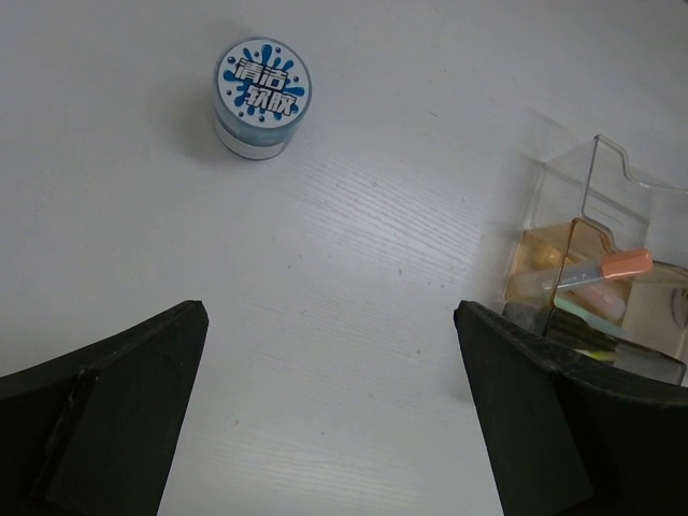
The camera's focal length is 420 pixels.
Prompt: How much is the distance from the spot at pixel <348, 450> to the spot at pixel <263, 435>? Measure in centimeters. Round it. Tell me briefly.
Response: Straight line: 7cm.

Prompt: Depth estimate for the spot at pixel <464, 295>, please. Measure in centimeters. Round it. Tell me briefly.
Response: About 39cm from the camera.

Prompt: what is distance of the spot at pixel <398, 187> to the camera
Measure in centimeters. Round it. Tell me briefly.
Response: 37cm.

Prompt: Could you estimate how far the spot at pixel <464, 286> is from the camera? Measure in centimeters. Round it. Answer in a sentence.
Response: It's 39cm away.

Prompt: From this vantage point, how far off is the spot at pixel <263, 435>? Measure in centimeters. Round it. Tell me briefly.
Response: Somewhere near 33cm.

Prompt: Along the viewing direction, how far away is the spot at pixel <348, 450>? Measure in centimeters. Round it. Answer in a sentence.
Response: That's 35cm.

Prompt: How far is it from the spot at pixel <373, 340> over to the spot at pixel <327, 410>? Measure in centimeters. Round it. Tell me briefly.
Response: Looks like 7cm.

